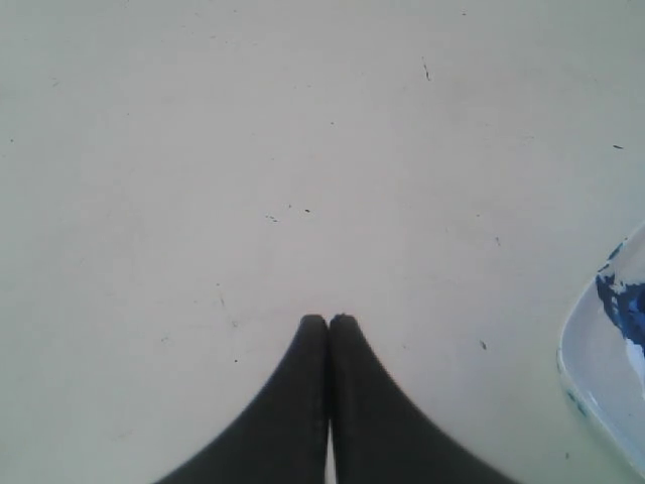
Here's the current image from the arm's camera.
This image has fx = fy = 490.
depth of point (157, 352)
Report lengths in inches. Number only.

9.5

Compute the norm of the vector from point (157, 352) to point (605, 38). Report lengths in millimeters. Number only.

494

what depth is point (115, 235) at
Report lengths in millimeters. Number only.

291

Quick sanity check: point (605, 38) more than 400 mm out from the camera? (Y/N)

Y.

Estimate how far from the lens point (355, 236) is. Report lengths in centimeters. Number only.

29.6

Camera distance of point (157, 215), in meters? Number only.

0.303

